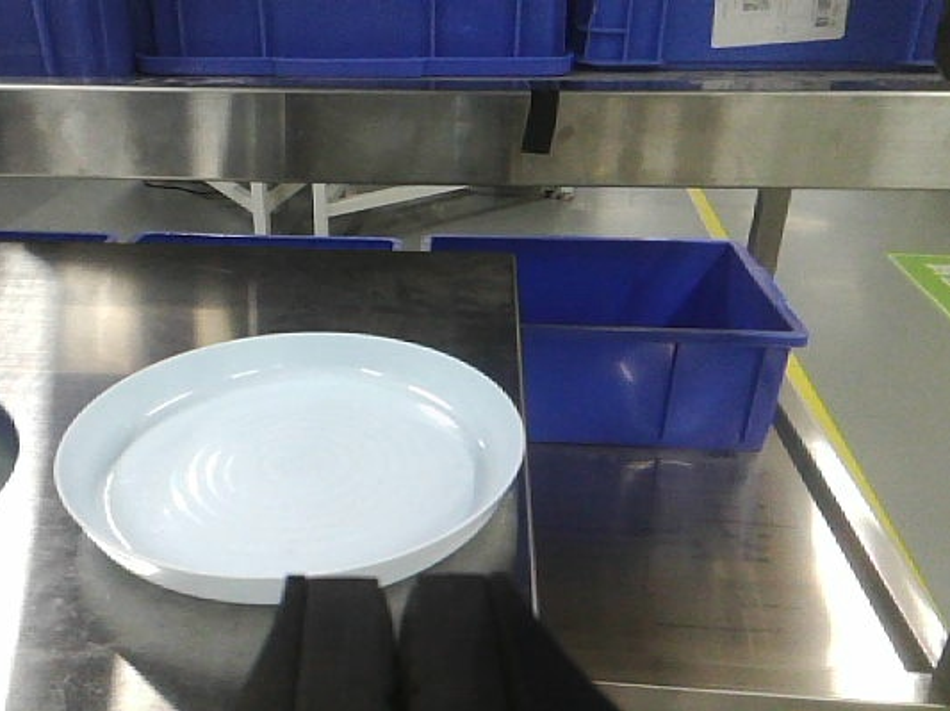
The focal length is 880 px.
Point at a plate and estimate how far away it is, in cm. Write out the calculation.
Location: (243, 464)
Endpoints: (62, 502), (521, 427)
Apparent size = sqrt((521 - 62)**2 + (502 - 427)**2) = 465 px
Physical size ~ 17.7 cm
Distance from the camera = focal length * physical size / apparent size = 880 * 17.7 / 465 = 33.5 cm
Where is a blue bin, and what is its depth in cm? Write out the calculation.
Location: (660, 343)
Endpoints: (614, 443), (619, 238)
Apparent size = sqrt((619 - 614)**2 + (443 - 238)**2) = 205 px
Physical size ~ 25.4 cm
Distance from the camera = focal length * physical size / apparent size = 880 * 25.4 / 205 = 109.0 cm
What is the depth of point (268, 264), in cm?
58.1
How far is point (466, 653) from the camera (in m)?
0.10
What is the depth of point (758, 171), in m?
0.55
